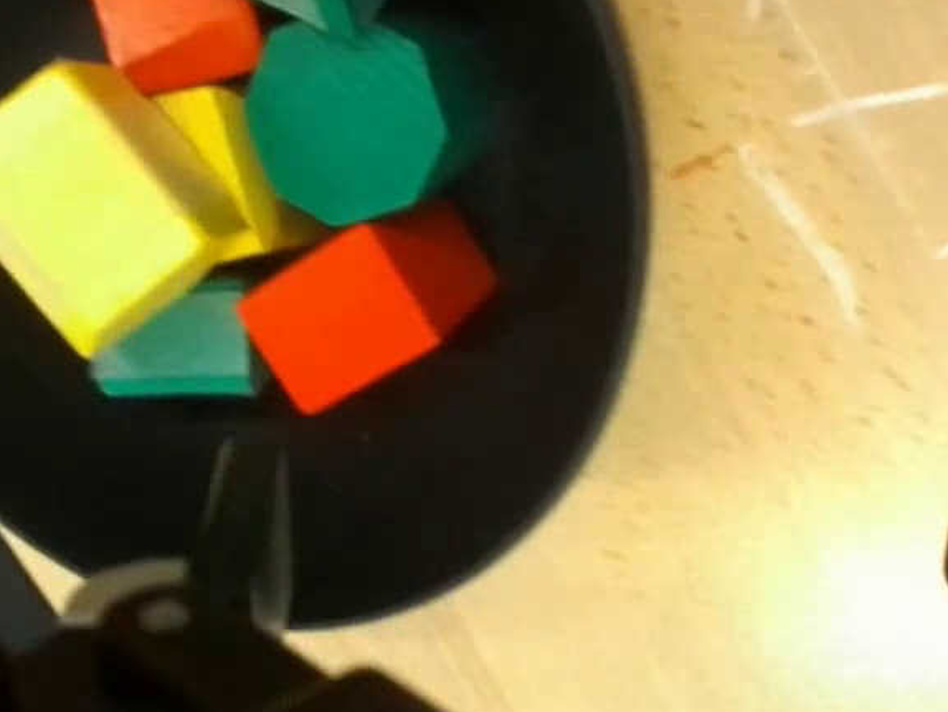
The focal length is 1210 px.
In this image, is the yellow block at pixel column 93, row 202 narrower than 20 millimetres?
No.

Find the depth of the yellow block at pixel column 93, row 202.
21.1 centimetres.

